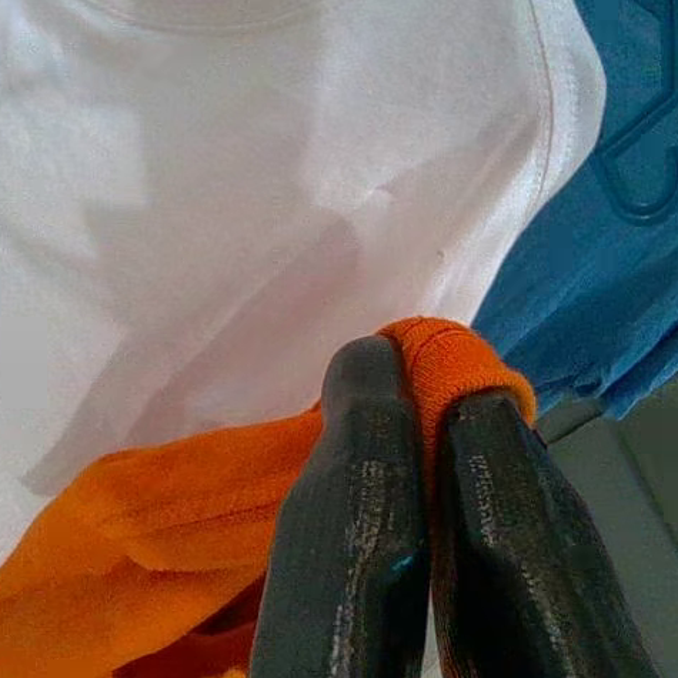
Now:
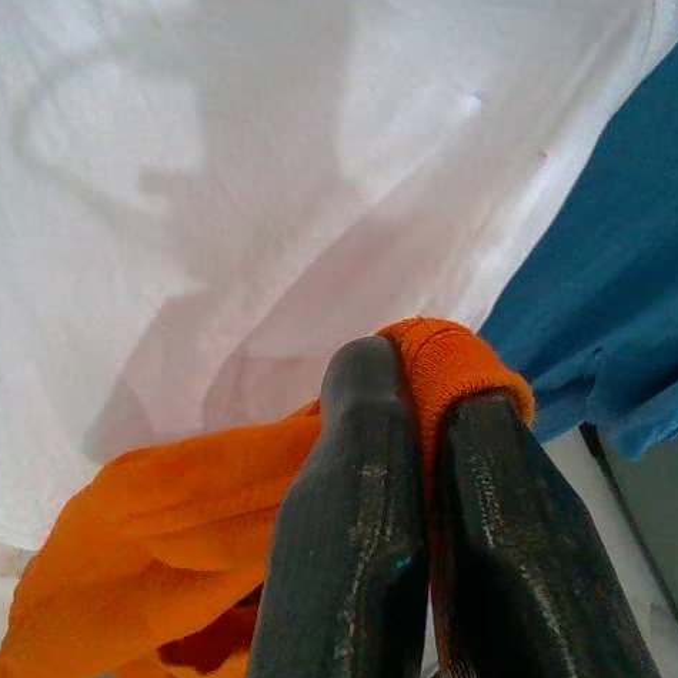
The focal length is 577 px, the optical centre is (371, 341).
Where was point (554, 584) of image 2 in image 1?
on the gripper
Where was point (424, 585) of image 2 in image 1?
on the gripper
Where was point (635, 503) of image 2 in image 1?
hidden
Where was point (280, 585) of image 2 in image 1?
on the gripper
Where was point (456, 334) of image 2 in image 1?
on the gripper
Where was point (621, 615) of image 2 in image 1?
on the gripper
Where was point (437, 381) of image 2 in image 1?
on the gripper
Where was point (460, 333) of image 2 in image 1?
on the gripper
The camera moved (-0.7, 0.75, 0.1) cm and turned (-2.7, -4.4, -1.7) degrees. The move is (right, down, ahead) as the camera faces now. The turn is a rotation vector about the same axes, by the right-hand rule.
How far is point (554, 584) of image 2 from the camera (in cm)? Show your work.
Match in image 1: it moves with the camera, so can't triangulate
Depth by eye ~ 5.6 cm
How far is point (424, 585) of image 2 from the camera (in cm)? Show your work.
Match in image 1: it moves with the camera, so can't triangulate
Depth by eye ~ 6.2 cm
